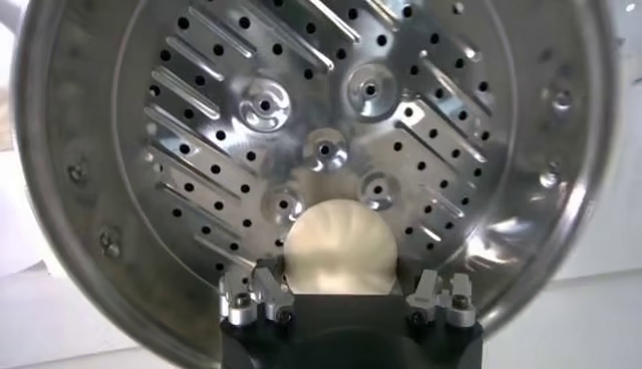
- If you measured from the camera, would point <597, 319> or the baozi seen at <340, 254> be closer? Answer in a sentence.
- When point <597, 319> and the baozi seen at <340, 254> are compared by distance to the camera, the closer is the baozi seen at <340, 254>.
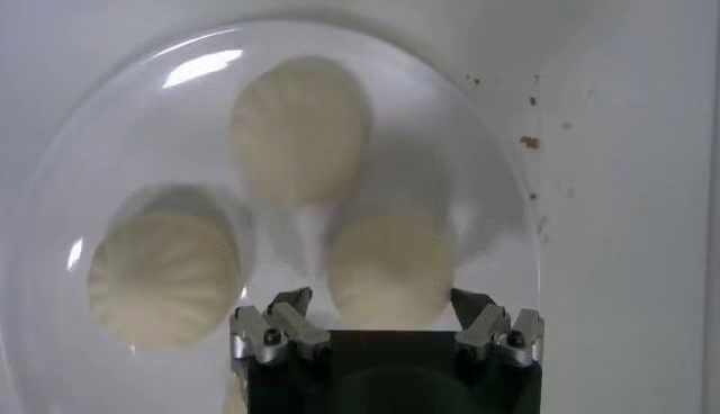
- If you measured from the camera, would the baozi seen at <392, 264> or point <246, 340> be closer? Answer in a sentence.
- When the baozi seen at <392, 264> and point <246, 340> are compared by distance to the camera, the closer is point <246, 340>.
